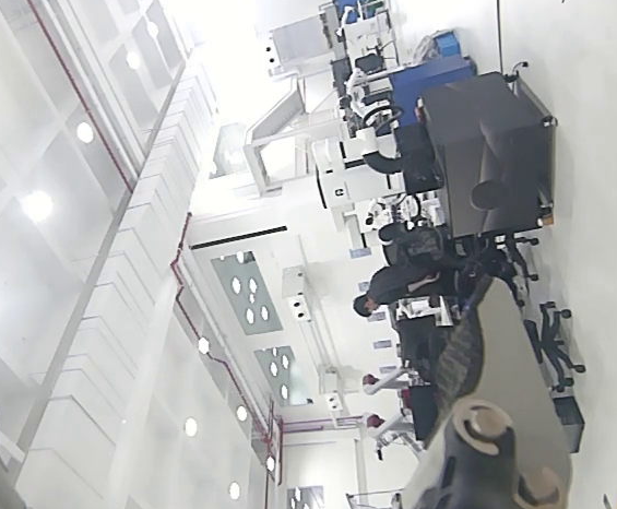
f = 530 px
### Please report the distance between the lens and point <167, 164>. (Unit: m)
6.61 m.

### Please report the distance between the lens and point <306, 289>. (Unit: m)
7.48 m.

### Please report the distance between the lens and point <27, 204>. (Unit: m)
4.98 m.

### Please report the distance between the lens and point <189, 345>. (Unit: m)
6.47 m.

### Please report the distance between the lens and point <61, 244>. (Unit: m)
5.47 m.

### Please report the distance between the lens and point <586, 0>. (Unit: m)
2.30 m.

